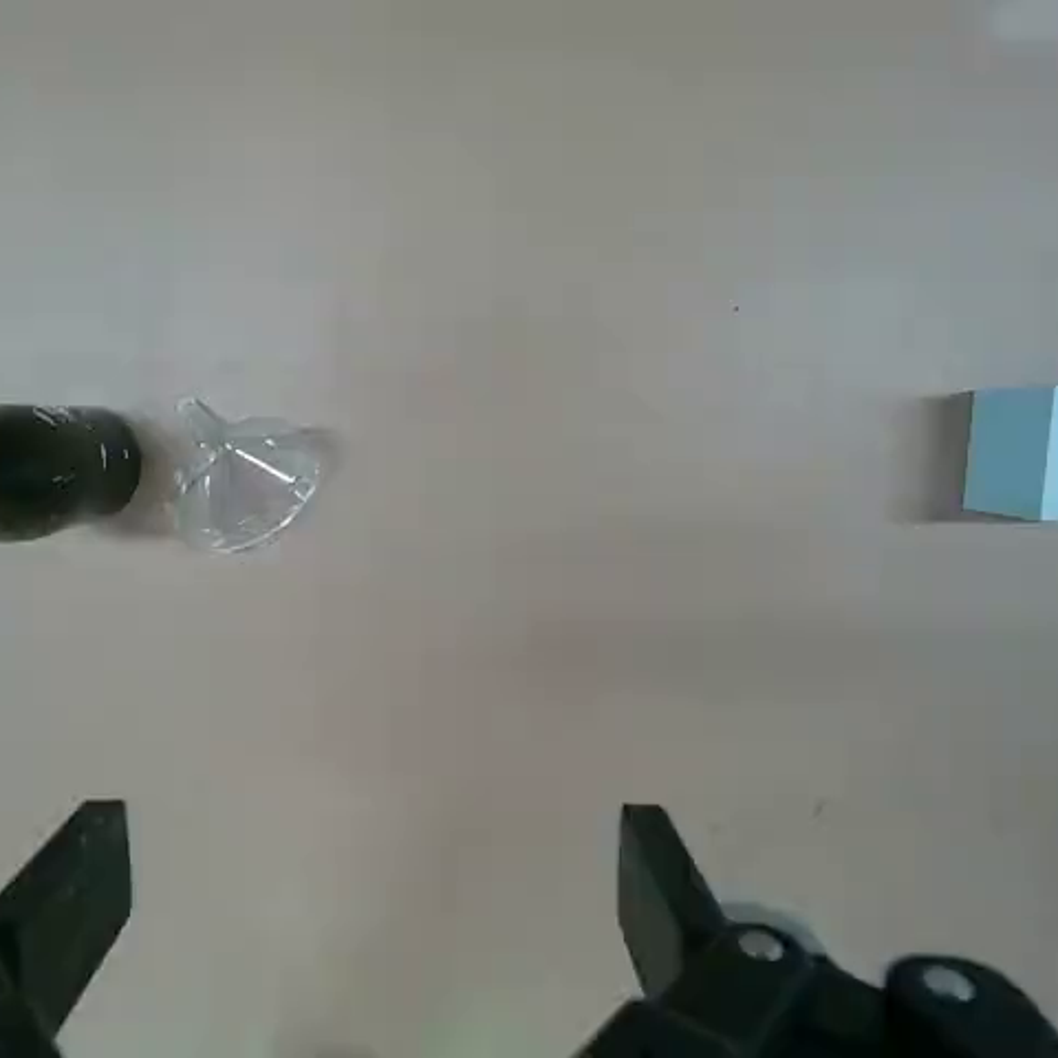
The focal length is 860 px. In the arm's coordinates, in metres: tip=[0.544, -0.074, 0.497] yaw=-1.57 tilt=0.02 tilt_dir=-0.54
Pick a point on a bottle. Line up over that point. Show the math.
Bottle: pixel (16, 472)
Spot straight below the gripper: (418, 536)
Offset right in the picture ≈ -0.228 m
Offset up in the picture ≈ 0.054 m
Picture right, in the arm's axes = (cos(yaw), sin(yaw)) = (cos(-1.57), sin(-1.57)) = (0.001, -1.000)
Picture up, in the arm's axes = (-sin(yaw), cos(yaw)) = (1.000, 0.001)
Move = offset right × picture right + offset up × picture up = -0.228 × (0.001, -1.000) + 0.054 × (1.000, 0.001) = (0.054, 0.228) m
Goal = tip + move = (0.544, -0.074) + (0.054, 0.228) = (0.598, 0.154) m
Distance to move = √(0.054² + 0.228²) = 0.234 m
Lined up before moving (within 0.02 m)? 0.234 ≥ 0.02, so no
